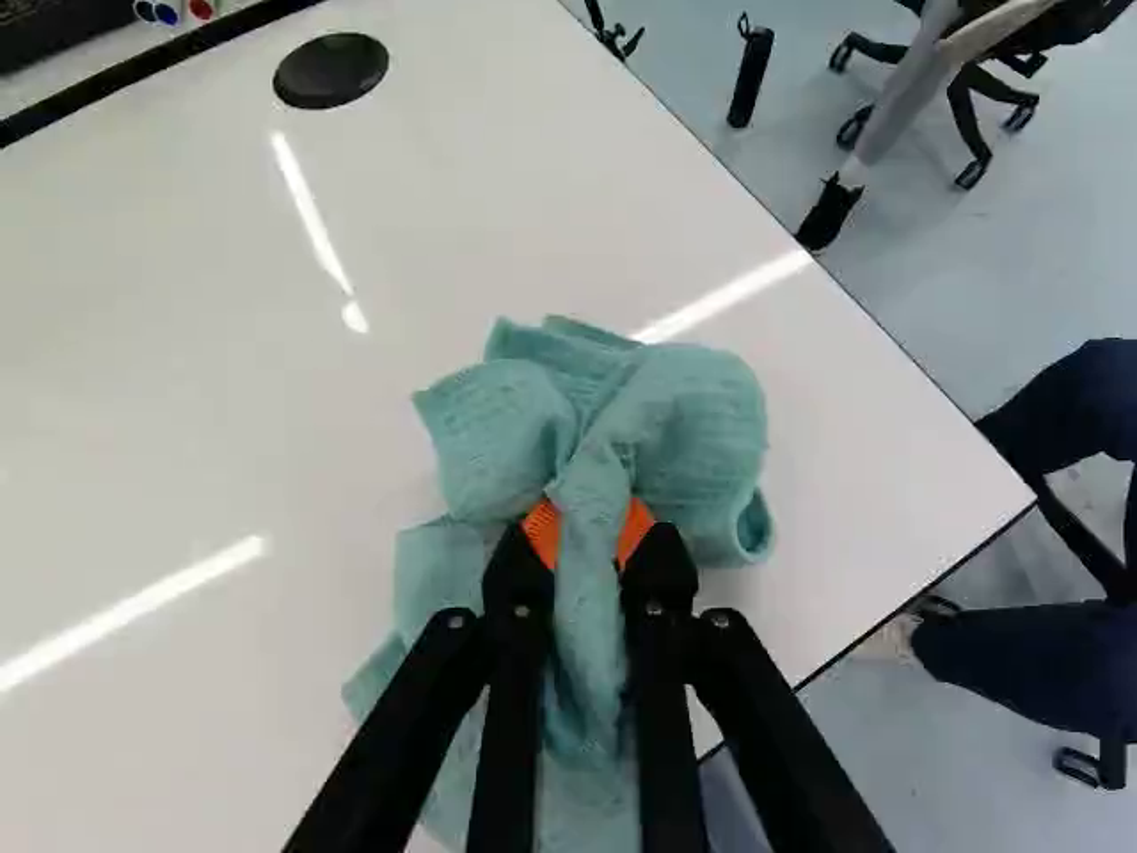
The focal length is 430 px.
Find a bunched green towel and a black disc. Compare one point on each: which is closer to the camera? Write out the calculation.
Bunched green towel: at (693, 429), depth ≈ 14.4 cm
Black disc: at (331, 73), depth ≈ 31.7 cm
Compare the depths: 14.4 < 31.7
Answer: bunched green towel
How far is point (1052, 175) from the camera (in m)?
1.332
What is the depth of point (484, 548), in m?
0.162
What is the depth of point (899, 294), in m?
1.205
